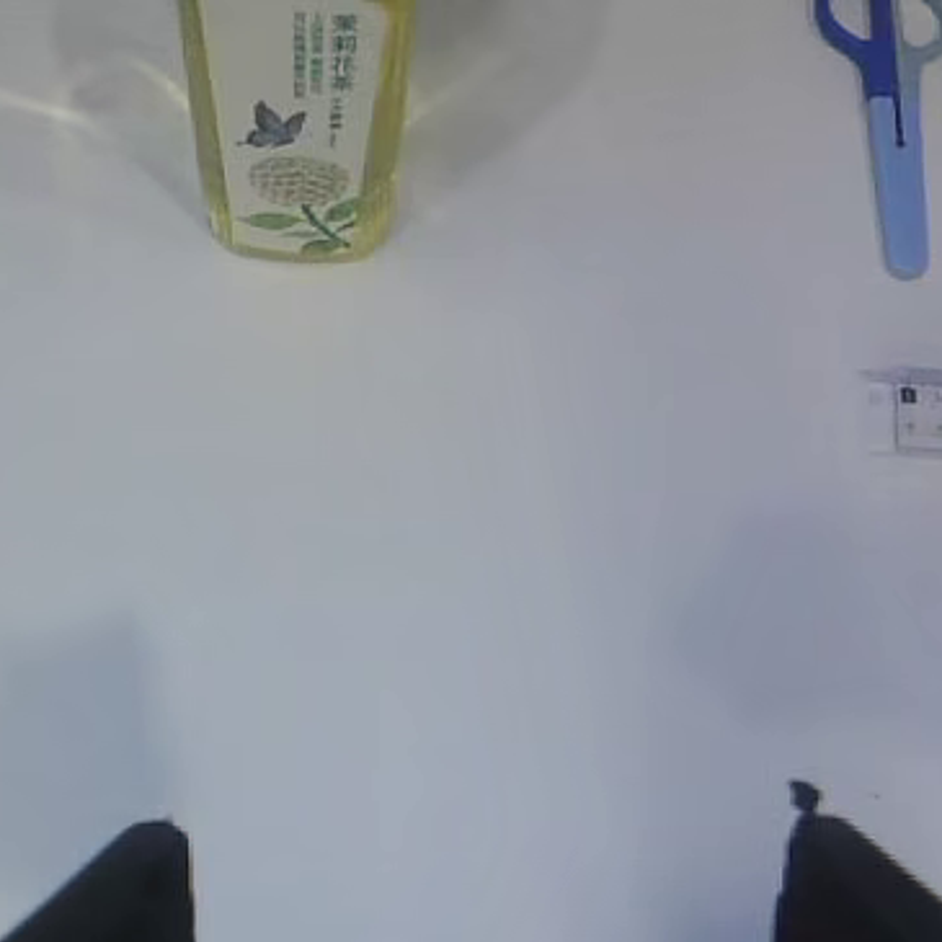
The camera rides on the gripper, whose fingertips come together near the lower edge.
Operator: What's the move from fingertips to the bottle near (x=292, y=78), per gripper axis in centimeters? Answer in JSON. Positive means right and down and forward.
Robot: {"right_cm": -4.8, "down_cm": -7.5, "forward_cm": 24.8}
